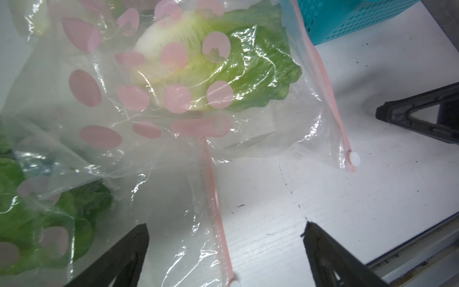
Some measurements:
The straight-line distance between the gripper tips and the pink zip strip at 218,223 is 0.12 m.
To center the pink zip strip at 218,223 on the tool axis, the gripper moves 0.01 m left and 0.09 m down.
